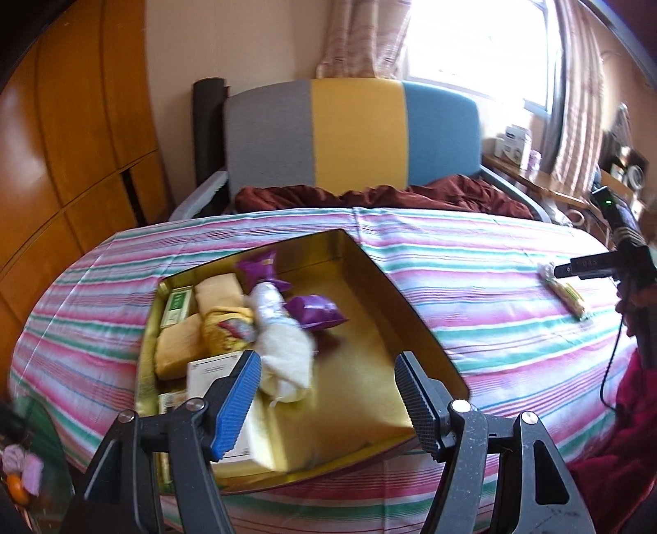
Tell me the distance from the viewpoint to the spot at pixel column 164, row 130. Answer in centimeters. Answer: 98.5cm.
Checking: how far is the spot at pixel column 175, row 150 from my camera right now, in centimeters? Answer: 107.4cm.
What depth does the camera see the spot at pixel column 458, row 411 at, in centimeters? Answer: 6.8cm.
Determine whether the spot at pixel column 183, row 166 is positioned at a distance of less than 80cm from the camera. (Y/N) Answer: N.
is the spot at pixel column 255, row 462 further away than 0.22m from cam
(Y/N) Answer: N.
